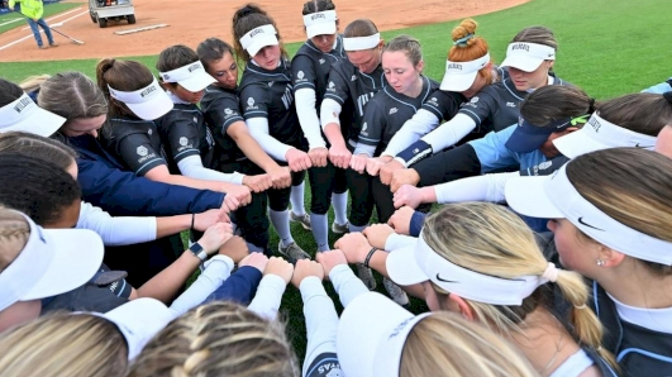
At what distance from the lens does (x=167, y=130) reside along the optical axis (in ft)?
10.5

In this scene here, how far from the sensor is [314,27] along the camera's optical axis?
13.5 ft

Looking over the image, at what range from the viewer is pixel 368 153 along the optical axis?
3.75 meters

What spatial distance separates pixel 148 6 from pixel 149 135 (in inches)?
1058

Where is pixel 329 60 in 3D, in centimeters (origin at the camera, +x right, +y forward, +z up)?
(-6, 415, 123)

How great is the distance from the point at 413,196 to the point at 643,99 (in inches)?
54.4

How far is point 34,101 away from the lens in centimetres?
278

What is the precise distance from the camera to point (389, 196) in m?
3.36

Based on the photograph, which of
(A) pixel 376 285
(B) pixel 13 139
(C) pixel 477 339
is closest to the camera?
(C) pixel 477 339

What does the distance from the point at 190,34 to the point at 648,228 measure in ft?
58.8

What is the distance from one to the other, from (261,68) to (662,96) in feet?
9.67

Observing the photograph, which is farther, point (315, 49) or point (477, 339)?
point (315, 49)

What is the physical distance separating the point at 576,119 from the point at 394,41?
1.60 m

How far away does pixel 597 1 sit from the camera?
17.2 m

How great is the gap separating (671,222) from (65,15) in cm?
2811

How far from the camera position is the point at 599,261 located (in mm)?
1575

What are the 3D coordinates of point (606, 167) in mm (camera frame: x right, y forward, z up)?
(988, 1550, 74)

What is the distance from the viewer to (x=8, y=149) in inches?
83.7

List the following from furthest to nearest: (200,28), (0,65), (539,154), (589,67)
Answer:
(200,28), (0,65), (589,67), (539,154)

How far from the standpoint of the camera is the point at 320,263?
249 centimetres

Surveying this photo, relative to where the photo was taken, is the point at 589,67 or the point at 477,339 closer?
the point at 477,339

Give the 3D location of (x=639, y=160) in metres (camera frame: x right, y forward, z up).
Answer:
(1.07, 1.50, 0.10)

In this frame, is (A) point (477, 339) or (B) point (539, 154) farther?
(B) point (539, 154)
